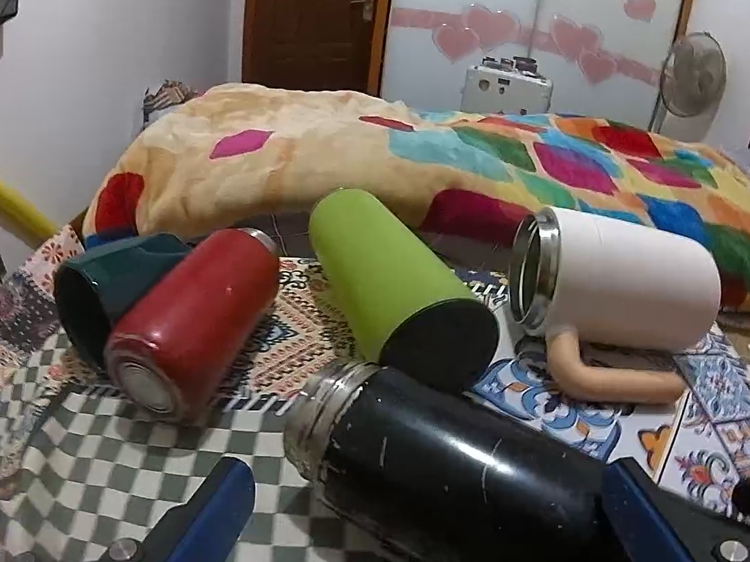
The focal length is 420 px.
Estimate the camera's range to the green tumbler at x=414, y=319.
Its depth is about 17.7 cm.
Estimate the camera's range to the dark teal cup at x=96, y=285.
Its depth is about 16.3 cm.
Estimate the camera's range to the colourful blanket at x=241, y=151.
Its depth is about 49.0 cm.
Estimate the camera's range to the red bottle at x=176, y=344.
Its depth is about 16.0 cm.
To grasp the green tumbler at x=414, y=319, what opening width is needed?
5.9 cm
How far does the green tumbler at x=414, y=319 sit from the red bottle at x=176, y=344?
10.6 cm or so.
